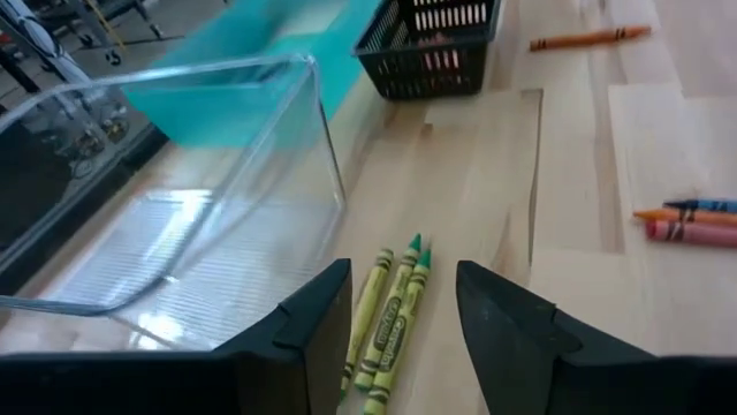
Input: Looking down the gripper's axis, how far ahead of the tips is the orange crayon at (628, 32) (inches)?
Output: Roughly 9.6 inches ahead of the tips.
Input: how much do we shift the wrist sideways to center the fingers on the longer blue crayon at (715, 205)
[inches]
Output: I'd say 6.3 inches right.
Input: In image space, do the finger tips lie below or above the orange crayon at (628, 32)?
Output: The finger tips appear below the orange crayon at (628, 32) in the picture.
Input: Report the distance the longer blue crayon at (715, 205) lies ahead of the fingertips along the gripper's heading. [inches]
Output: Estimated 3.1 inches.
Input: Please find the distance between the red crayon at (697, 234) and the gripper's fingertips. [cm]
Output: approx 16.2 centimetres
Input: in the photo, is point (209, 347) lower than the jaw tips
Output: Yes.
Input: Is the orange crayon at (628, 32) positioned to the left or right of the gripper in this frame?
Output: Right, I think.
